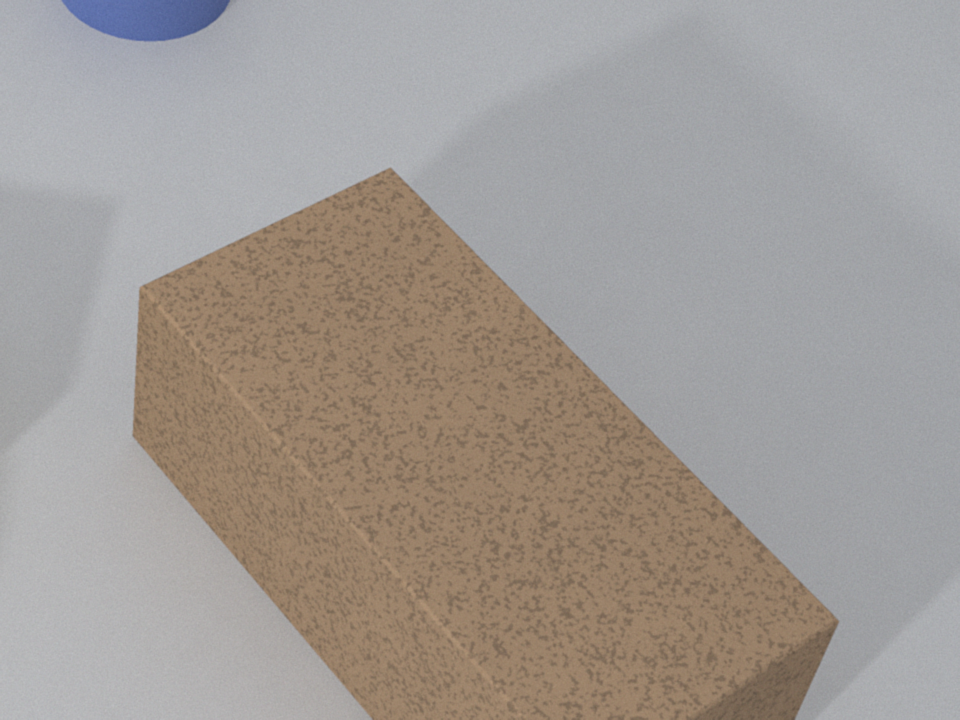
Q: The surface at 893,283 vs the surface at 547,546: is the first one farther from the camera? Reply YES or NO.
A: YES
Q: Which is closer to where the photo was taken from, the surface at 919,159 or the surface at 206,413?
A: surface at 206,413
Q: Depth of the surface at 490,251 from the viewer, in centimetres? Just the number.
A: 76
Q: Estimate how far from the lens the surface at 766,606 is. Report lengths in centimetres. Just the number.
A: 60
